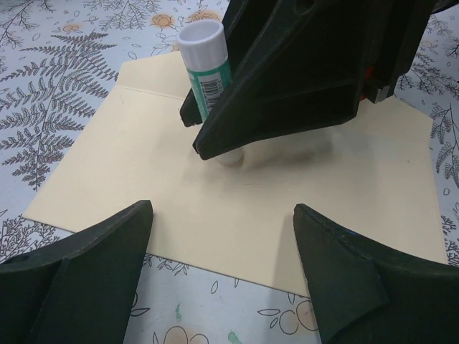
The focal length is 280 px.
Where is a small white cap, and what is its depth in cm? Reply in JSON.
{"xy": [201, 41], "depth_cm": 10.7}
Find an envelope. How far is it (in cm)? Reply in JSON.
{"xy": [361, 171], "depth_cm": 16.9}
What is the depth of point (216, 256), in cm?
14.2
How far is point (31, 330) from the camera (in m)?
0.062
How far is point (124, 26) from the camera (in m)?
0.252
